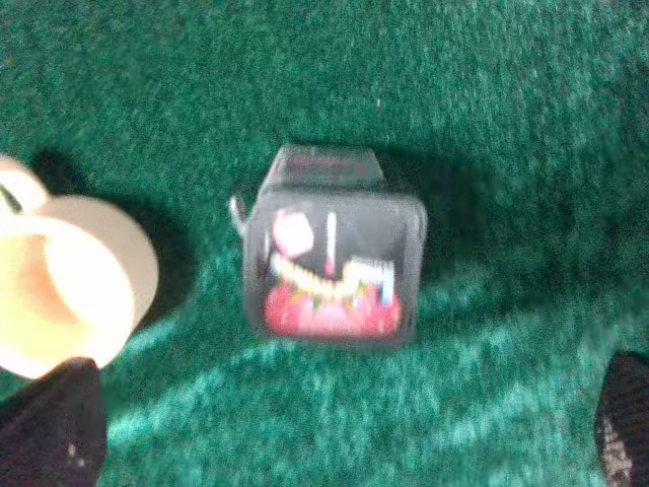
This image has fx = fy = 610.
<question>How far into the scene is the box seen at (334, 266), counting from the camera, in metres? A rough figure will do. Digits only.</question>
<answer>0.15</answer>
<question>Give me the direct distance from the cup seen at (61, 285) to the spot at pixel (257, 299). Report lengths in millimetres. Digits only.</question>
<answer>114</answer>
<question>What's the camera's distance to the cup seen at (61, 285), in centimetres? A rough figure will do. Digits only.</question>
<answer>24</answer>
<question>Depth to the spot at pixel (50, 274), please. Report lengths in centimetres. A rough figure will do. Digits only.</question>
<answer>23</answer>
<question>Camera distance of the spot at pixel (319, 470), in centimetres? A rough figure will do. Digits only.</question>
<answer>27</answer>
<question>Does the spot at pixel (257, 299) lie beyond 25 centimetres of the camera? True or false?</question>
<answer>False</answer>
